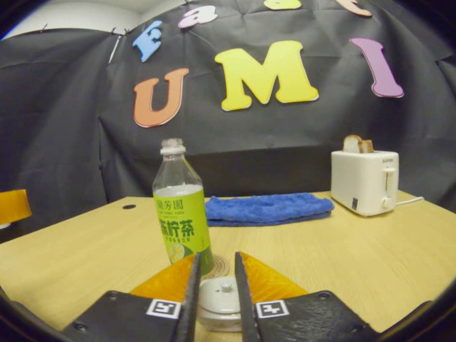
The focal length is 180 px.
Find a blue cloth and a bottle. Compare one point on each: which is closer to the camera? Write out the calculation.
Blue cloth: pixel (271, 210), depth ≈ 43.8 cm
Bottle: pixel (176, 185), depth ≈ 19.3 cm
Depths: 19.3 < 43.8
Answer: bottle
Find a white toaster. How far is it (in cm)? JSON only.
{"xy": [365, 172], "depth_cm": 31.1}
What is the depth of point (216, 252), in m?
0.296
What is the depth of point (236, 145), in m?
0.631
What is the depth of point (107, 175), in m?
0.846
